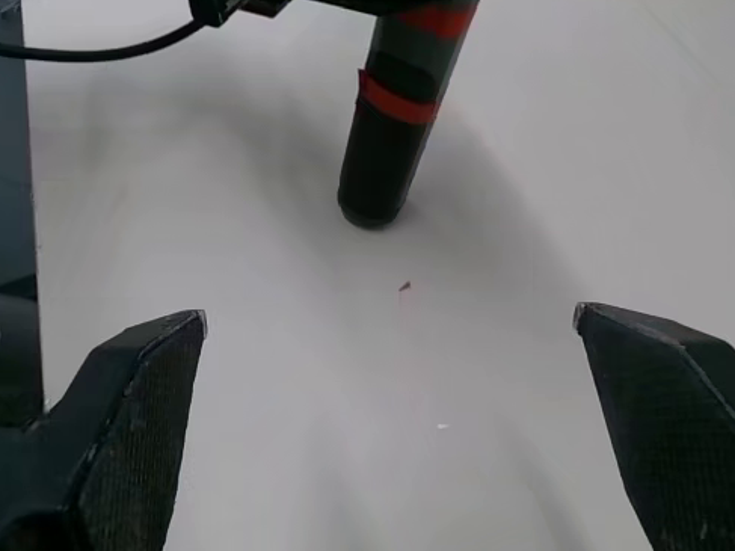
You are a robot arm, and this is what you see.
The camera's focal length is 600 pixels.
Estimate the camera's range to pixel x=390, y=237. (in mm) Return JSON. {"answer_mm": 288}
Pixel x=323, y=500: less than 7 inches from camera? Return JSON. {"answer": false}
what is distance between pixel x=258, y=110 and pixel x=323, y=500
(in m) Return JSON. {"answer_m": 0.208}
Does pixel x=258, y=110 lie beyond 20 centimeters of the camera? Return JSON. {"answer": true}
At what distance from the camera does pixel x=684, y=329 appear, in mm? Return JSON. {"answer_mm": 84}
